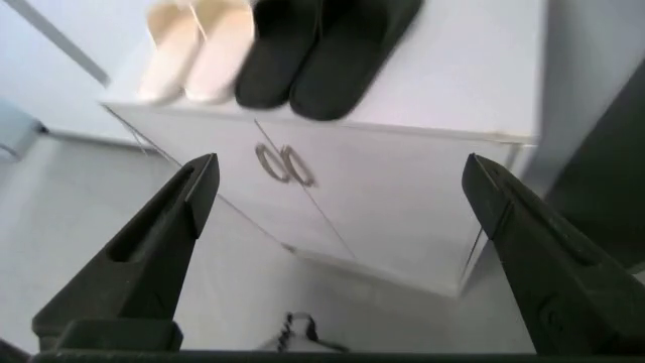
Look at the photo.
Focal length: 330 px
Give me the range from the camera to point column 115, row 273. In centimeters, please. -> 7.3 cm.
Give me the range from the camera to point column 246, row 102. In centimeters, please. -> 43.3 cm.
how far is it point column 115, row 273 to point column 246, row 102
In centimeters, please. -> 38.5 cm.
